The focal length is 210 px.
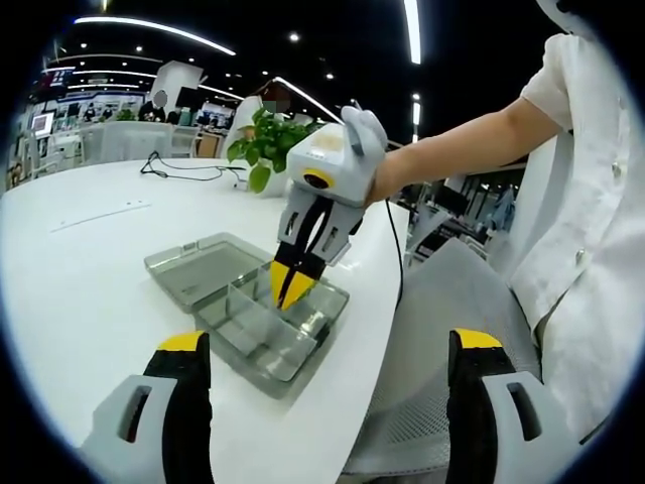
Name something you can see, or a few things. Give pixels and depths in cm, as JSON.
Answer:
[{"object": "box", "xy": [237, 328], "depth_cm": 21.3}]

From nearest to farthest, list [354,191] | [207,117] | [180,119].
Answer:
[354,191], [180,119], [207,117]

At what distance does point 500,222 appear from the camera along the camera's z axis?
6.345 feet

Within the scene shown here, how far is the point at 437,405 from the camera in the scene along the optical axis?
0.129 metres

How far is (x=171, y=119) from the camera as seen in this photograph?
2466mm

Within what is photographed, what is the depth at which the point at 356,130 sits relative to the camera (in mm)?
152

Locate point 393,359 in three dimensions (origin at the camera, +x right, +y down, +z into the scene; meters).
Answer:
(0.093, 0.166, 0.254)

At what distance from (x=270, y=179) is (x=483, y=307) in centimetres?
67.1

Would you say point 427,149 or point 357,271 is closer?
point 427,149

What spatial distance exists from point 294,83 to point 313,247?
5337 mm

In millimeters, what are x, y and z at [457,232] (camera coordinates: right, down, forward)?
(1726, -114, 2453)

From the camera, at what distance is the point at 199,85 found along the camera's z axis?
3.497 metres

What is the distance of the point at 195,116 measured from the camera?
8.505ft

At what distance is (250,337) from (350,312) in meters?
0.159

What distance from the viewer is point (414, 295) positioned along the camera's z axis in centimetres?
37.3

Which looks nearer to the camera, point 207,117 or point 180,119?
point 180,119

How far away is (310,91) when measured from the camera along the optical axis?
4.175 metres

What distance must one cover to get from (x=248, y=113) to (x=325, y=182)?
5.018 ft
